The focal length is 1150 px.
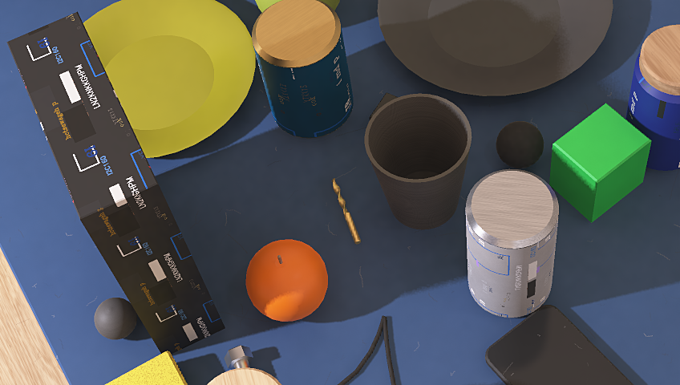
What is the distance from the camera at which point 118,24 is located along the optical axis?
1.096m

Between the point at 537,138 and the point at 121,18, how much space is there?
16.40 inches

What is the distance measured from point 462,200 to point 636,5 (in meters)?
0.260

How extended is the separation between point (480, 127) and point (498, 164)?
41 millimetres

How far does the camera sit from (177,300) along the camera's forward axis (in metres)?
0.864

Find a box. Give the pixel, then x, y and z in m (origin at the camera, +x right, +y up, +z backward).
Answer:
(114, 183), at (-0.146, 0.006, -0.745)

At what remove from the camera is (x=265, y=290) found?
88.6 cm

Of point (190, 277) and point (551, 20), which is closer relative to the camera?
point (190, 277)

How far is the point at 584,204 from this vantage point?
932 millimetres

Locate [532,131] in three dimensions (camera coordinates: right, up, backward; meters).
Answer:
(0.159, 0.051, -0.953)

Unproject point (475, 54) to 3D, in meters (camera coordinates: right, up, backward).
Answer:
(0.123, 0.124, -1.041)

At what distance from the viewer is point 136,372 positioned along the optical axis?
0.891m

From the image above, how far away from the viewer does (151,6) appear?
1100 mm

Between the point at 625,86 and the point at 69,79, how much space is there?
0.487 m

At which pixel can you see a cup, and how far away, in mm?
(419, 152), 965 mm

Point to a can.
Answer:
[511, 241]

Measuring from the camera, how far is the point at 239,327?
36.61 inches

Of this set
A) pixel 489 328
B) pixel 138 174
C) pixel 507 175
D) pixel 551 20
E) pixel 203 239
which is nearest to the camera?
pixel 138 174

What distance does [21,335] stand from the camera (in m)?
1.630

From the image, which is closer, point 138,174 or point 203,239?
point 138,174
